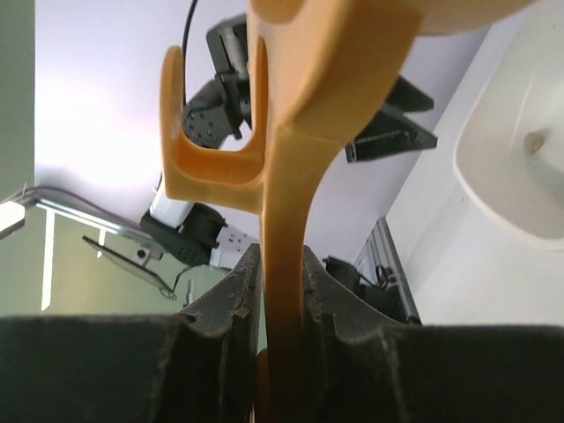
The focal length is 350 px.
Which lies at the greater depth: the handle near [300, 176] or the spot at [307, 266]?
spot at [307, 266]
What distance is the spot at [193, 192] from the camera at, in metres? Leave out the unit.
0.114
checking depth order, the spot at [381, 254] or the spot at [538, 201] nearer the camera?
spot at [538, 201]
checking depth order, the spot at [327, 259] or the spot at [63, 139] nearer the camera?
spot at [327, 259]
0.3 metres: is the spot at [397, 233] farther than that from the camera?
yes
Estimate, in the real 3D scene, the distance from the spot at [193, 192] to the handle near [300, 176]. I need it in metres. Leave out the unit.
0.049
